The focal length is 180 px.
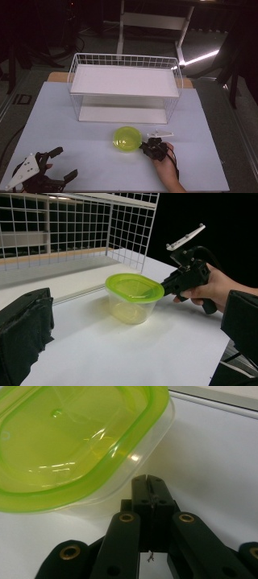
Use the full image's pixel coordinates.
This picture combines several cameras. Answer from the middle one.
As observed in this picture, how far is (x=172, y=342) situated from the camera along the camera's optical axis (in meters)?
0.294

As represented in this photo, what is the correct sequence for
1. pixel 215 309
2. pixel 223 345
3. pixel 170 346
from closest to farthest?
pixel 170 346 < pixel 223 345 < pixel 215 309

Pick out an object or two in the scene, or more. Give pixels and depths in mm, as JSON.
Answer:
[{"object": "tub", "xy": [134, 291], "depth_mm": 360}]

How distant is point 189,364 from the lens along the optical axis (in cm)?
25.8

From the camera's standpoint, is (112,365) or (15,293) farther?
(15,293)

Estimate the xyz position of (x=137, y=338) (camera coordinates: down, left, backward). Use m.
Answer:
(0.080, -0.014, -0.287)

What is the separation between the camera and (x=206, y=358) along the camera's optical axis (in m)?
0.277

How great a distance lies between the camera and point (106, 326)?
0.980ft

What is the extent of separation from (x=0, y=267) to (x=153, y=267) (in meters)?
0.449

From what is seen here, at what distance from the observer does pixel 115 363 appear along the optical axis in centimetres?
23.5

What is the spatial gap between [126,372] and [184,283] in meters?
0.190

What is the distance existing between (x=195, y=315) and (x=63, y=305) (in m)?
0.275

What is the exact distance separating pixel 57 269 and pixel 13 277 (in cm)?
10.3

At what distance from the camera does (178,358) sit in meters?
0.266

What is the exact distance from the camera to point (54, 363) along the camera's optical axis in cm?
21.6

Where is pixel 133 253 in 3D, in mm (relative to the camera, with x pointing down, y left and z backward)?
(-149, -18, -731)

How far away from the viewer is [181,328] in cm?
33.4
